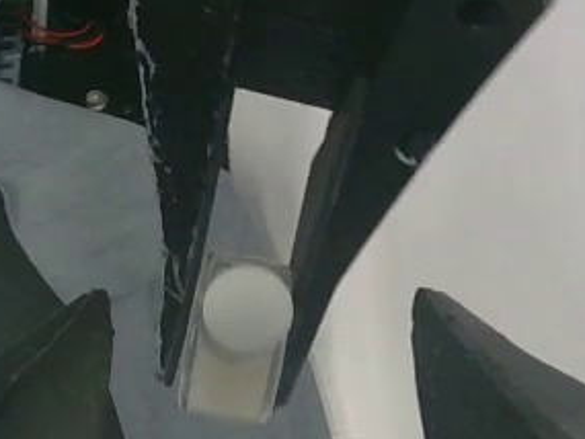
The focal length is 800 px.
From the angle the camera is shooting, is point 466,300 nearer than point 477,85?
No

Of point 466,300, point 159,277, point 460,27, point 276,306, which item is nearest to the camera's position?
point 460,27

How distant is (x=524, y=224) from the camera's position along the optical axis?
20.09 inches

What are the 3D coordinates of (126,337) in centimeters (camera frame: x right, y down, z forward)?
(-9.3, 6.6, 44.3)

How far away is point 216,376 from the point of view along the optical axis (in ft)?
0.57

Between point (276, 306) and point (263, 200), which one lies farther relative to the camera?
point (263, 200)

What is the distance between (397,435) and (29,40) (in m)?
0.34

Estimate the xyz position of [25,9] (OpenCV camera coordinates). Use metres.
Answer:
(-0.175, -0.138, 0.520)

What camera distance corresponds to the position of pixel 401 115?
15.5cm

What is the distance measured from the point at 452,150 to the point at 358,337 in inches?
5.44

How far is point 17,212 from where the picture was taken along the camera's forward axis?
446 millimetres

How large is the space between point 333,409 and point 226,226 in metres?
0.12

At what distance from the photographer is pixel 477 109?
533mm

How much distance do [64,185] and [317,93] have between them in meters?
0.29

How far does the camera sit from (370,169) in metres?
0.16

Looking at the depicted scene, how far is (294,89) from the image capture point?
19.5 cm

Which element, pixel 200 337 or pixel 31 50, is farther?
pixel 31 50

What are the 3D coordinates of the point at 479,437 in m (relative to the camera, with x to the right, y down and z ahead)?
(0.024, 0.029, 0.106)

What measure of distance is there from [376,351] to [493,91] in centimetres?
19.4

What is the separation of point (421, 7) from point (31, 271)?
0.39 meters

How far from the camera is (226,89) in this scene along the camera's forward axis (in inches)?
6.12

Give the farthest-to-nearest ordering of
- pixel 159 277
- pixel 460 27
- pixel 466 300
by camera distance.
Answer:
pixel 466 300 > pixel 159 277 > pixel 460 27

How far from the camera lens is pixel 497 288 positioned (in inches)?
19.55
